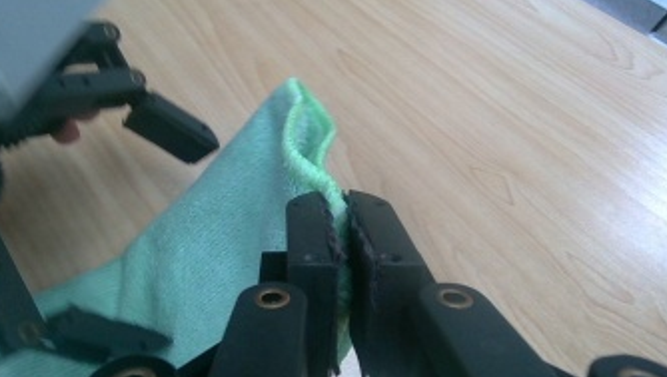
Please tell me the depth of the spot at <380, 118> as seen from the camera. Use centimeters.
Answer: Around 28.1 centimeters.
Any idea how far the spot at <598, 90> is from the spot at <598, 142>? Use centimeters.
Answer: 5.1 centimeters
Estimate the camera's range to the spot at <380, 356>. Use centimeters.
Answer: The camera is 7.9 centimeters from the spot at <380, 356>.
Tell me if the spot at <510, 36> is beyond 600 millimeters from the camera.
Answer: no
